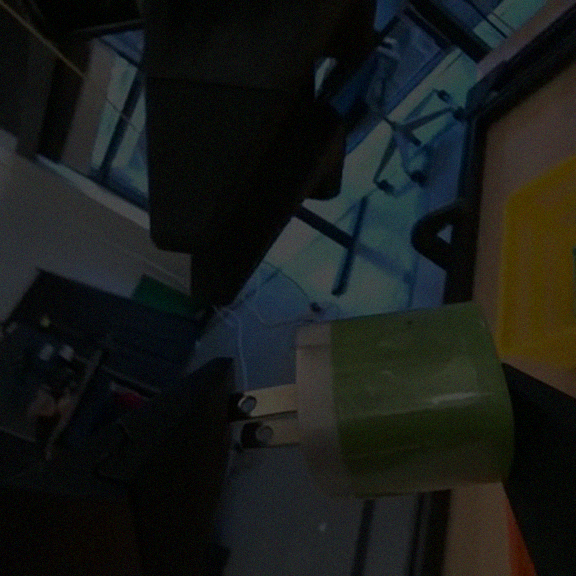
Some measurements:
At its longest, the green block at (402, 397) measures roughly 4 centimetres.
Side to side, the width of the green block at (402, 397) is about 3 centimetres.
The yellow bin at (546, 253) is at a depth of 41 centimetres.
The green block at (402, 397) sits 8 centimetres from the camera.
